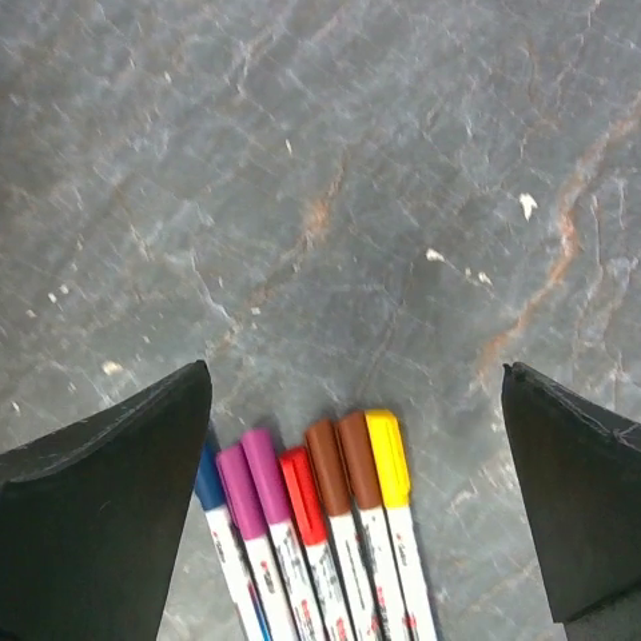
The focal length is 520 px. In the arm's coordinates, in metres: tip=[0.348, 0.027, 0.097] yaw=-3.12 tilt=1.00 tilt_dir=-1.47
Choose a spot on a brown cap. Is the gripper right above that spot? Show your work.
Brown cap: at (355, 448)
Spot straight below the gripper: (378, 380)
Offset right in the picture ≈ -0.009 m
Offset up in the picture ≈ -0.029 m
Picture right, in the arm's axes = (cos(yaw), sin(yaw)) = (cos(-3.12), sin(-3.12)) = (-1.000, -0.022)
Picture up, in the arm's axes = (-sin(yaw), cos(yaw)) = (0.022, -1.000)
Move = offset right · picture right + offset up · picture up = -0.009 · (-1.000, -0.022) + (-0.029) · (0.022, -1.000) = (0.008, 0.029) m
Goal = tip + move = (0.348, 0.027) + (0.008, 0.029) = (0.356, 0.056) m
Length of the move = √(0.008² + 0.029²) = 0.030 m
Lined up (within 0.02 m)? 0.030 ≥ 0.02, so no
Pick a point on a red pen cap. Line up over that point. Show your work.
Red pen cap: at (297, 468)
Spot straight below the gripper: (378, 380)
Offset right in the picture ≈ -0.035 m
Offset up in the picture ≈ -0.037 m
Picture right, in the arm's axes = (cos(yaw), sin(yaw)) = (cos(-3.12), sin(-3.12)) = (-1.000, -0.022)
Picture up, in the arm's axes = (-sin(yaw), cos(yaw)) = (0.022, -1.000)
Move = offset right · picture right + offset up · picture up = -0.035 · (-1.000, -0.022) + (-0.037) · (0.022, -1.000) = (0.034, 0.038) m
Goal = tip + move = (0.348, 0.027) + (0.034, 0.038) = (0.382, 0.065) m
Length of the move = √(0.034² + 0.038²) = 0.051 m
Lined up before the move (within 0.02 m)? 0.051 ≥ 0.02, so no
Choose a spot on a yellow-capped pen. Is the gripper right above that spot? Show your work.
Yellow-capped pen: at (385, 437)
Spot straight below the gripper: (378, 380)
Offset right in the picture ≈ 0.003 m
Offset up in the picture ≈ -0.024 m
Picture right, in the arm's axes = (cos(yaw), sin(yaw)) = (cos(-3.12), sin(-3.12)) = (-1.000, -0.022)
Picture up, in the arm's axes = (-sin(yaw), cos(yaw)) = (0.022, -1.000)
Move = offset right · picture right + offset up · picture up = 0.003 · (-1.000, -0.022) + (-0.024) · (0.022, -1.000) = (-0.004, 0.024) m
Goal = tip + move = (0.348, 0.027) + (-0.004, 0.024) = (0.344, 0.051) m
Length of the move = √((-0.004)² + 0.024²) = 0.024 m
Lined up (within 0.02 m)? 0.024 ≥ 0.02, so no
